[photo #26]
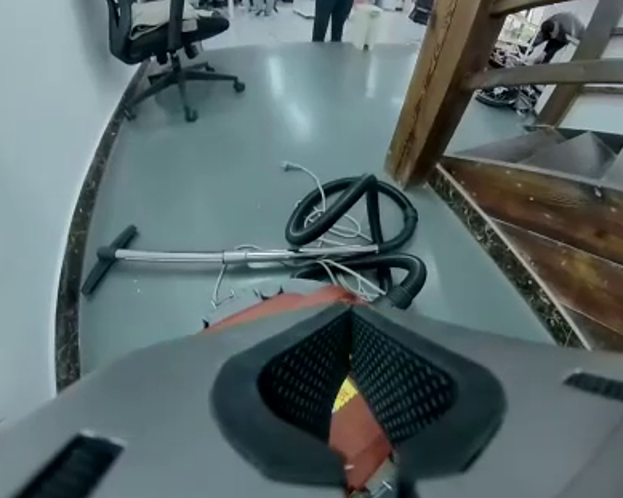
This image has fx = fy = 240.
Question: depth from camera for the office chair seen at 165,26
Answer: 27.4 inches.

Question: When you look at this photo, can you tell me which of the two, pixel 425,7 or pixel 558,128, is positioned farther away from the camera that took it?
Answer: Pixel 425,7.

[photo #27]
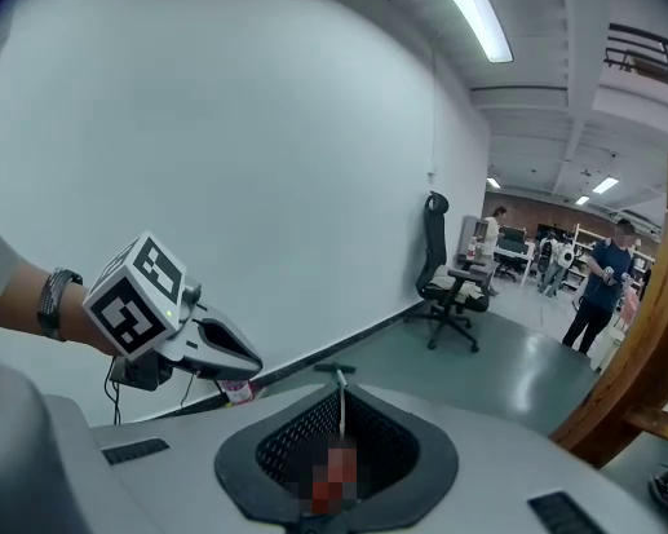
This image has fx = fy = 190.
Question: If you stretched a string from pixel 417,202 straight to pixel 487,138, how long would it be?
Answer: 88.1 inches.

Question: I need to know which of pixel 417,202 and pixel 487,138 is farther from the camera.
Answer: Pixel 487,138.

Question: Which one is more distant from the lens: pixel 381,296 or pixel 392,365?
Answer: Pixel 381,296.

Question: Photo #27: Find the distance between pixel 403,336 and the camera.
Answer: 59.0 inches.

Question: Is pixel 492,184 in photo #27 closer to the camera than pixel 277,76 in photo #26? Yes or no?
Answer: No.

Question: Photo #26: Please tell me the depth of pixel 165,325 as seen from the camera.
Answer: 25.3 inches.

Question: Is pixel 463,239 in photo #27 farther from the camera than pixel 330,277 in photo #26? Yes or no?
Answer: Yes.

